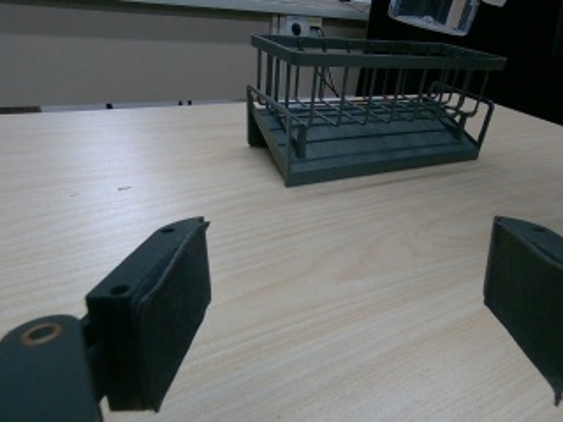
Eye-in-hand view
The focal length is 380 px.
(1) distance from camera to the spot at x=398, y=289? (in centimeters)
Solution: 23.2 centimetres.
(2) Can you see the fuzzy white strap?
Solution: No.
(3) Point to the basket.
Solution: x=368, y=106
